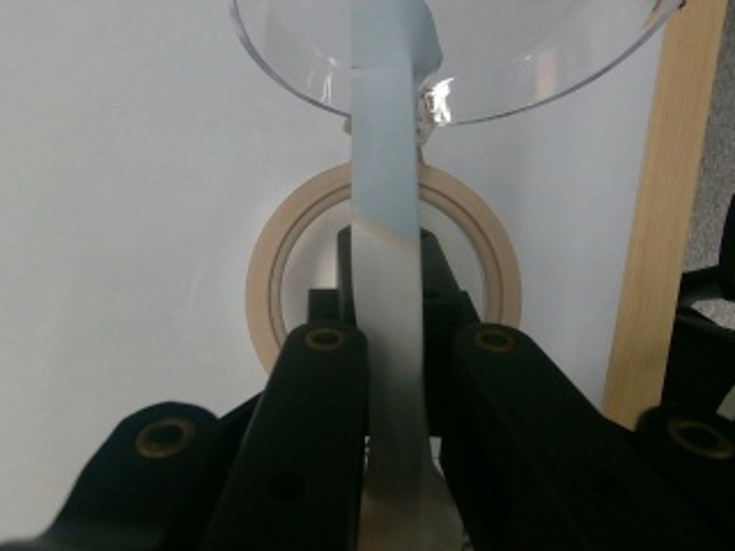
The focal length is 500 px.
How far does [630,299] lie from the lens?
26.8cm

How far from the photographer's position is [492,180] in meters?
0.247

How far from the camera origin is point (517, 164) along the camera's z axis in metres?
0.250

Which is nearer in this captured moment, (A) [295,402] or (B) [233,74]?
(A) [295,402]

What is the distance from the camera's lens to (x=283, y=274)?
0.140 m

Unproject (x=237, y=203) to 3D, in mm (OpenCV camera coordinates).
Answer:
(-60, -33, 226)

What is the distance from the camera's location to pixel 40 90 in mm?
214

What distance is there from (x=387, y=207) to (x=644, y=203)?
235 millimetres

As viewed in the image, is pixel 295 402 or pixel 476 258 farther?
pixel 476 258

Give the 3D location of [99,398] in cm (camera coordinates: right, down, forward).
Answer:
(-11.9, 5.5, 21.5)

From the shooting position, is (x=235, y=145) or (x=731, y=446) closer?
(x=731, y=446)

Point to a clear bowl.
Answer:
(504, 70)

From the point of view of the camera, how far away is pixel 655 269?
0.895ft

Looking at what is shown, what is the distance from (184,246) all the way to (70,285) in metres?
0.053

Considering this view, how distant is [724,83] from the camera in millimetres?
1038

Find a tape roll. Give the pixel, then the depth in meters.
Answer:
[265,276], 0.137 meters

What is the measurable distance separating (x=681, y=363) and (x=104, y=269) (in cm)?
30.8

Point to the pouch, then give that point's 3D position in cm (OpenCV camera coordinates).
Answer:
(384,230), at (0.3, -0.8, 8.9)

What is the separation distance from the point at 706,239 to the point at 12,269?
1.161 metres

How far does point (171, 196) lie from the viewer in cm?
22.2
